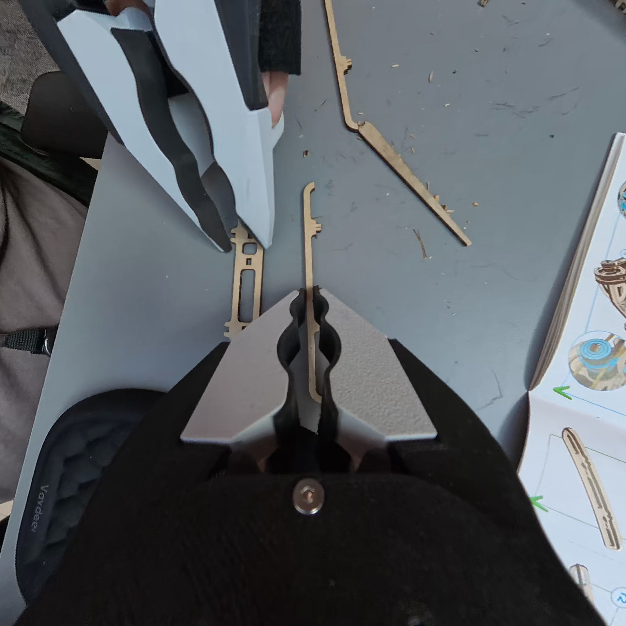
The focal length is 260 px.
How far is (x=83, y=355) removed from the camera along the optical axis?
16.5cm

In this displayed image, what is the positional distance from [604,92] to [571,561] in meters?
0.250

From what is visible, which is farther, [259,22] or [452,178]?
[452,178]

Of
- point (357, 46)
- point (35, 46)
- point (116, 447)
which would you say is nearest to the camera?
point (116, 447)

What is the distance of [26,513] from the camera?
5.64 inches

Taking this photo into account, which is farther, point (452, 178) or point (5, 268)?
point (5, 268)

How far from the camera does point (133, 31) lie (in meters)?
0.100

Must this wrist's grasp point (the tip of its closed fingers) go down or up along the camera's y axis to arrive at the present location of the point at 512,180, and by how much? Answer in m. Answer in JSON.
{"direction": "up", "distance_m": 0.063}

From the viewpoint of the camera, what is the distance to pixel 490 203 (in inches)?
5.94

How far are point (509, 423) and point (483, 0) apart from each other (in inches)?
9.79

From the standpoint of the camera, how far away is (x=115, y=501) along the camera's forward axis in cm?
5.3

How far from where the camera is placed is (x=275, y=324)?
103 mm

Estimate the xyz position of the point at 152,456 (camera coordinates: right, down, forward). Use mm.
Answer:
(-37, 33, 60)

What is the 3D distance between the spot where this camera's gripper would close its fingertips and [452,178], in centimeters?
10.6

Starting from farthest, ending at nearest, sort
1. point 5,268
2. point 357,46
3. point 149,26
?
point 5,268, point 357,46, point 149,26

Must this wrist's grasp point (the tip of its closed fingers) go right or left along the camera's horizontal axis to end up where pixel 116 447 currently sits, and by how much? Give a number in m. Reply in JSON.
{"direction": "left", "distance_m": 0.102}

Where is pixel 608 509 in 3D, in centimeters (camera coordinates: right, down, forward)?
(14.0, 9.3, 12.4)

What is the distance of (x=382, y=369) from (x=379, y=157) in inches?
5.36

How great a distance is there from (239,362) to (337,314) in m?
0.044

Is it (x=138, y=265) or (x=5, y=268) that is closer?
(x=138, y=265)

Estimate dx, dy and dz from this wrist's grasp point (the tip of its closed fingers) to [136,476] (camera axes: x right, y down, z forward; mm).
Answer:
(-37, 49, -96)

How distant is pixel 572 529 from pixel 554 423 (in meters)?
0.048

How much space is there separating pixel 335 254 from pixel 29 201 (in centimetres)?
28.4

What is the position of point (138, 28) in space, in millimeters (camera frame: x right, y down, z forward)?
(-72, -117, 108)

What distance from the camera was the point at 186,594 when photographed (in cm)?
3.9

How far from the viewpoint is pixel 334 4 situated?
0.554 feet

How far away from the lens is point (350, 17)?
0.549 feet
